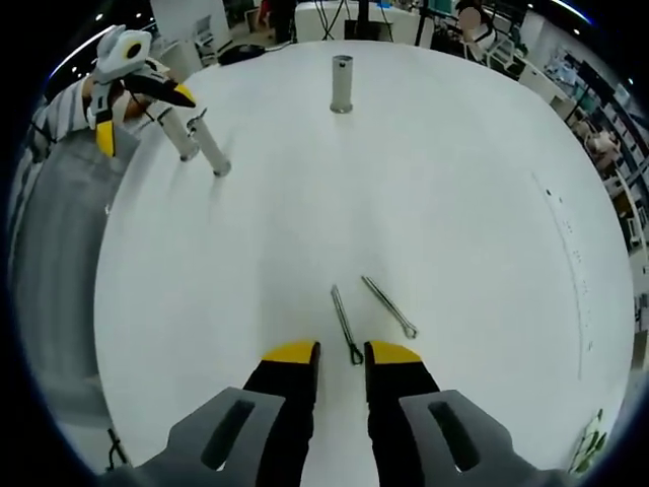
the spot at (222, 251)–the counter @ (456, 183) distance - 203 mm
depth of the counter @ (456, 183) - 165 mm
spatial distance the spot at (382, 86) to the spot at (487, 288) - 270 mm
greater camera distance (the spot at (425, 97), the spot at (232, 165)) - the spot at (425, 97)
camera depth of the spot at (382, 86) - 225 mm
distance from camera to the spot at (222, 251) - 143 mm
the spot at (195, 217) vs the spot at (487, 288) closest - the spot at (487, 288)
